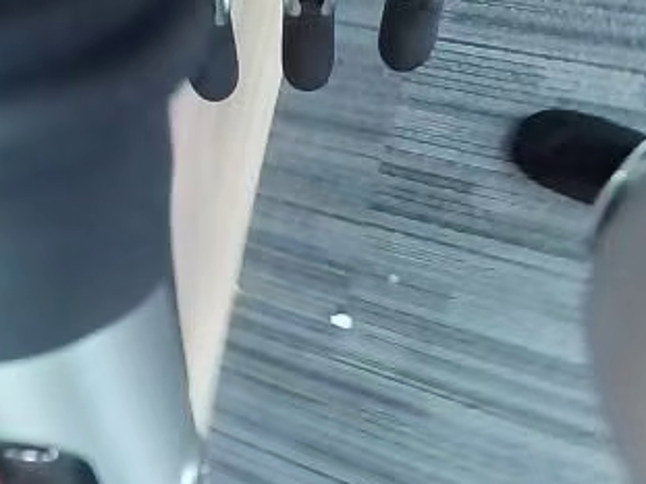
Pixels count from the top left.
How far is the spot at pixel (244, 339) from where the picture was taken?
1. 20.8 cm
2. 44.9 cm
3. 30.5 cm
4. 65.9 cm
4

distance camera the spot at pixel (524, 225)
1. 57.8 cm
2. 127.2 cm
1

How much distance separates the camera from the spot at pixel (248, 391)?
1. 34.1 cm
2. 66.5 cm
2

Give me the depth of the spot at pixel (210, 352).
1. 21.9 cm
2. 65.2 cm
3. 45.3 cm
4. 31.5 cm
2

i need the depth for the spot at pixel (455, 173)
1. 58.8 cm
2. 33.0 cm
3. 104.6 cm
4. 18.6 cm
1

